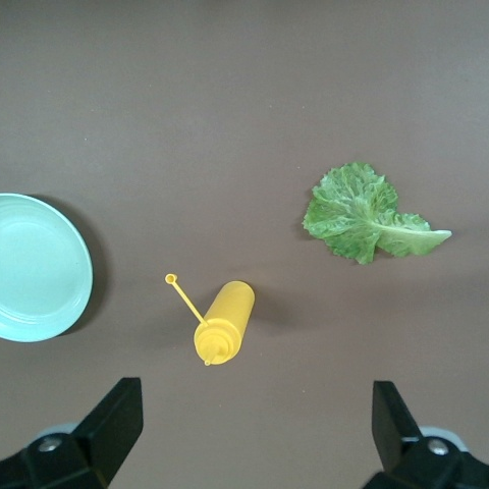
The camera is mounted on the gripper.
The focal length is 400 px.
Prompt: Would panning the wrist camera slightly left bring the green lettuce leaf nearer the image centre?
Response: no

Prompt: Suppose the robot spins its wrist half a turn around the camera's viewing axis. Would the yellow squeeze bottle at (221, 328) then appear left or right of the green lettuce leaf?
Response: right

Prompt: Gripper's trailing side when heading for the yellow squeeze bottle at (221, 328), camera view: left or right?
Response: right

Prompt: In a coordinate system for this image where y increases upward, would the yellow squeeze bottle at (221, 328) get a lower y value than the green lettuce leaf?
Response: yes

